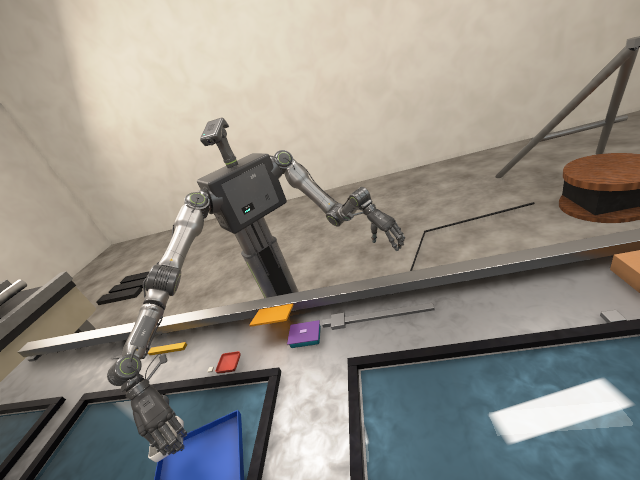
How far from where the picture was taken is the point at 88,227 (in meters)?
5.449

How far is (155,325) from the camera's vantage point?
1011 mm

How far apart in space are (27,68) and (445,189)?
20.065ft

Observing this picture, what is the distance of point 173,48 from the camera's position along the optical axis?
13.110 ft

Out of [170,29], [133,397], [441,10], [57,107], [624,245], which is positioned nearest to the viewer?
[133,397]

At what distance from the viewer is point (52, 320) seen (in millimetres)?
2740

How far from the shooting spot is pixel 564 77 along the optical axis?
12.836 ft

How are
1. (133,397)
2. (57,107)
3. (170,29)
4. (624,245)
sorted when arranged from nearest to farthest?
(133,397), (624,245), (170,29), (57,107)

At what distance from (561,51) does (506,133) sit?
107.3cm

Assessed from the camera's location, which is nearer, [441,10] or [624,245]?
[624,245]

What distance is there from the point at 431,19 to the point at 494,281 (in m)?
3.869

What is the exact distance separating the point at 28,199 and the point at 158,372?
5.163m

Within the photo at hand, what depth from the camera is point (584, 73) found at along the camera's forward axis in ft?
12.716

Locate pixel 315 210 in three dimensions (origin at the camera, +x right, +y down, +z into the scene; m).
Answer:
(-0.067, -0.441, 4.399)

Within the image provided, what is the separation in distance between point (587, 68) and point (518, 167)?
1.660m

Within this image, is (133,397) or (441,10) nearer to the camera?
(133,397)

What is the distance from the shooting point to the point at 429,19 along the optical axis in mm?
3671

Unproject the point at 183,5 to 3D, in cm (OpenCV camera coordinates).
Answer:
(-173.5, -298.1, 373.9)

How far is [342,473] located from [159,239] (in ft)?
17.729

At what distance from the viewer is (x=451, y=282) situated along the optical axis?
4.064 feet

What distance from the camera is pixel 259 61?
4.018 m

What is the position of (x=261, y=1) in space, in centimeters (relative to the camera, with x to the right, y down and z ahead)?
(-73.0, -297.7, 367.2)
